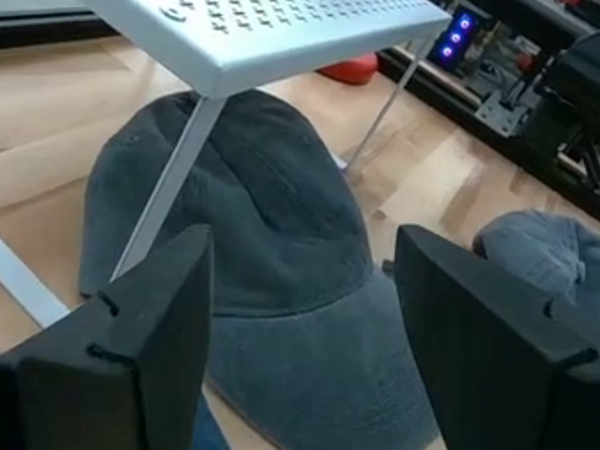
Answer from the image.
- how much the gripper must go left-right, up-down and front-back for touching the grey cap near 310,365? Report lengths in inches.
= right 0.6; down 4.8; forward 4.2
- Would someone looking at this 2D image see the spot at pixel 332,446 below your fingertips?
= yes
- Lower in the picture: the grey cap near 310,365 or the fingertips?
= the grey cap near 310,365
